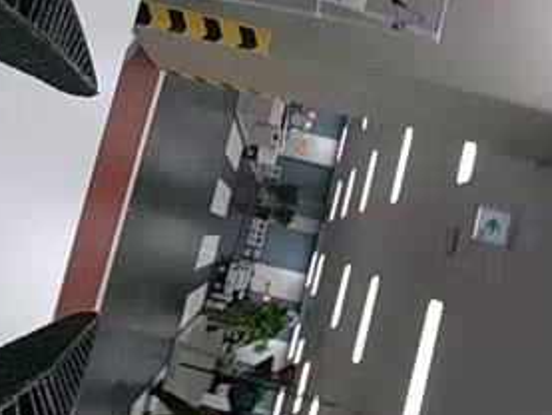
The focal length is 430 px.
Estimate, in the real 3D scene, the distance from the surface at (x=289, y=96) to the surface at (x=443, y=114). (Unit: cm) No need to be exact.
96
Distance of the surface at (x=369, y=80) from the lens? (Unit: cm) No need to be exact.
231
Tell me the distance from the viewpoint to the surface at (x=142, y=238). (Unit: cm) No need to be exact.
360
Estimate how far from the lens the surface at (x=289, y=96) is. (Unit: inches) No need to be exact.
112
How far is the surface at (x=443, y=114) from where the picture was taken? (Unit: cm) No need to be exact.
253
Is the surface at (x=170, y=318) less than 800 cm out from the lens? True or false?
True
